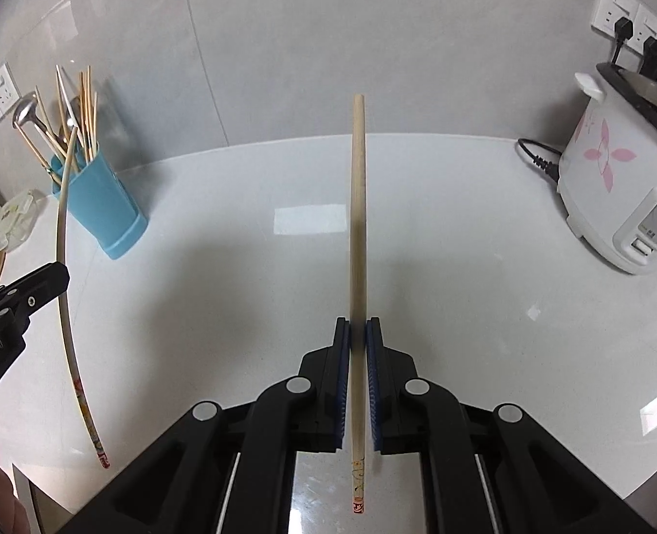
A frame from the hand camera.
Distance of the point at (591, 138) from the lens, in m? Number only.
0.217
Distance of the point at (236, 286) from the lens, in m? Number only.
0.302
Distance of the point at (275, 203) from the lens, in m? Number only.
0.353
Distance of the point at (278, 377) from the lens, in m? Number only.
0.253
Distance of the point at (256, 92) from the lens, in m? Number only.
0.342
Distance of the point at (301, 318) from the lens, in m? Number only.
0.279
